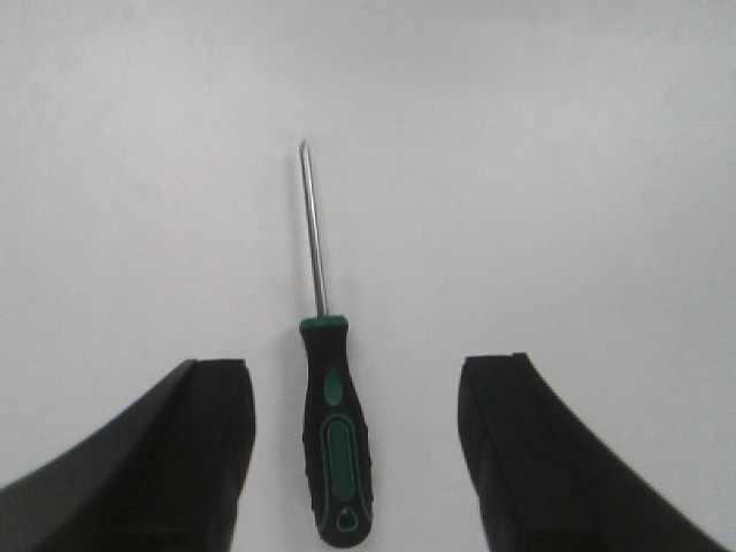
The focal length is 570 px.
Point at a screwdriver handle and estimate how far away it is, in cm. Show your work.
Pixel: (336, 431)
Opposite edges: (302, 434), (366, 428)
Size in pixels = sqrt((366 - 302)^2 + (434 - 428)^2) = 64 px
Actual size: about 3.2 cm
Depth = focal length * actual size / size in pixels = 570 * 3.2 / 64 = 28.5 cm
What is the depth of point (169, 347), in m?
0.303
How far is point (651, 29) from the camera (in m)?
0.402
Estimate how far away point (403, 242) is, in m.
0.338
